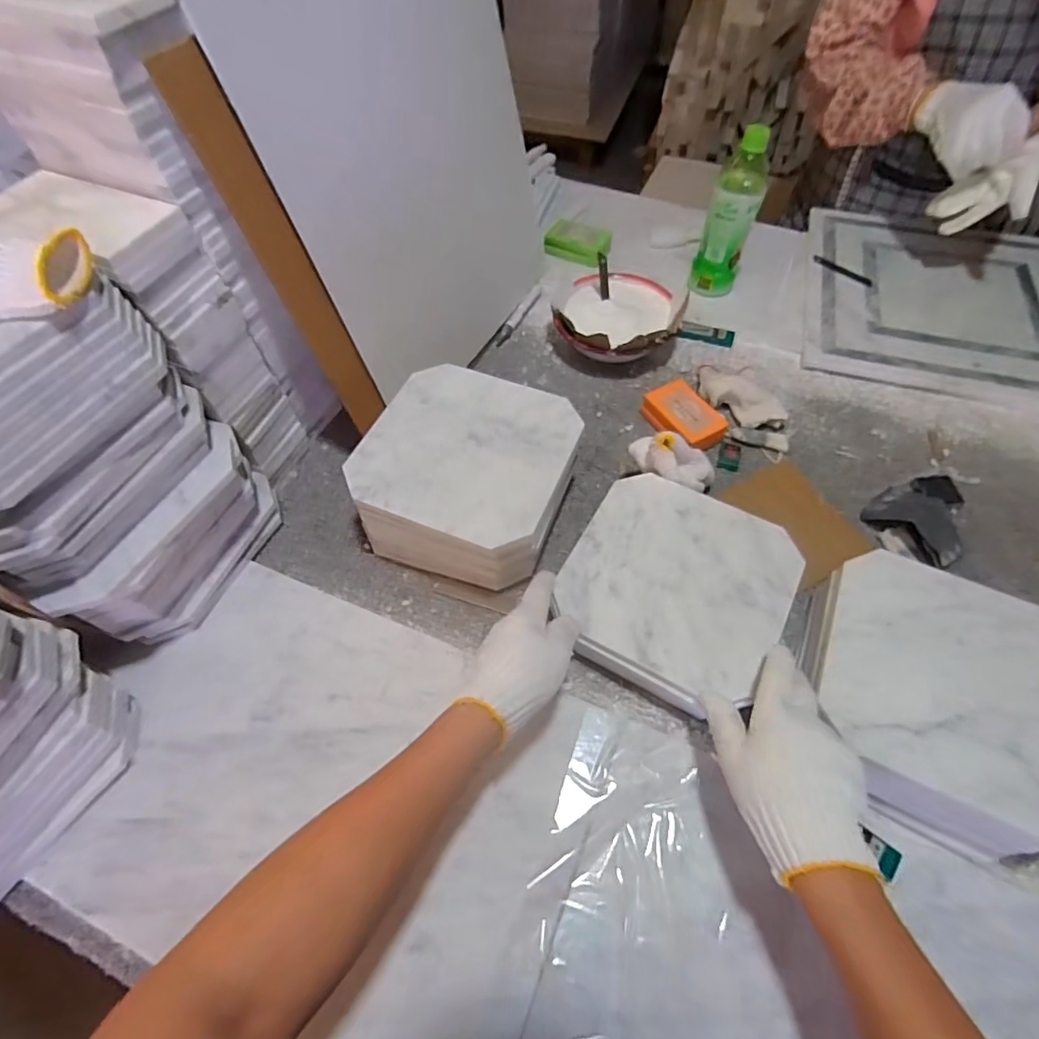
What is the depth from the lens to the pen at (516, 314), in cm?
80.9
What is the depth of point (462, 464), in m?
0.53
